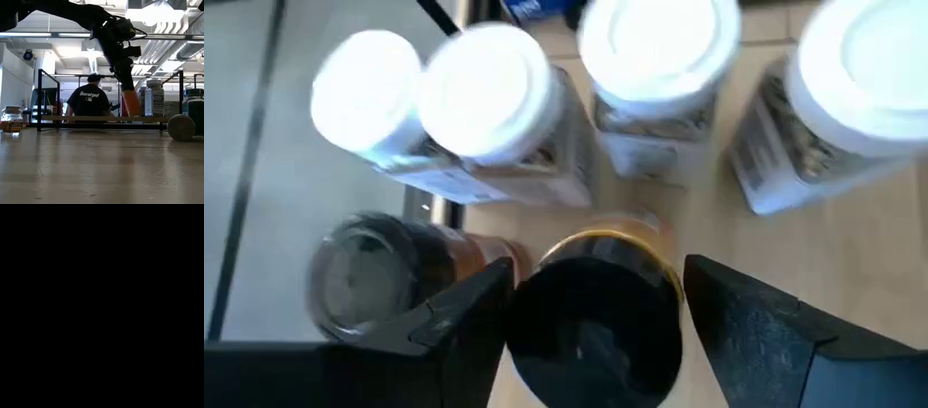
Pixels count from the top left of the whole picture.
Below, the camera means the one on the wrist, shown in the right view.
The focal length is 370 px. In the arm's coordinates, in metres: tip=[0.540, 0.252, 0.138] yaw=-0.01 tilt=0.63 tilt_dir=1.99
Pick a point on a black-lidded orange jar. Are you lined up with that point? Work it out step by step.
Black-lidded orange jar: at (594, 323)
Where the gripper would land, going straight down: (602, 271)
Offset right in the picture ≈ 0.005 m (as if seen from straight overhead; perspective puts the point's pixel left of the landing spot)
Offset up in the picture ≈ -0.012 m
Picture right, in the arm's axes = (cos(yaw), sin(yaw)) = (cos(-0.01), sin(-0.01)) = (1.000, -0.010)
Picture up, in the arm's axes = (-sin(yaw), cos(yaw)) = (0.010, 1.000)
Move = offset right · picture right + offset up · picture up = 0.005 · (1.000, -0.010) + (-0.012) · (0.010, 1.000) = (0.005, -0.012) m
Goal = tip + move = (0.540, 0.252) + (0.005, -0.012) = (0.545, 0.240) m
Distance to move = √(0.005² + (-0.012)²) = 0.013 m
Lined up (within 0.02 m)? 0.013 < 0.02, so yes
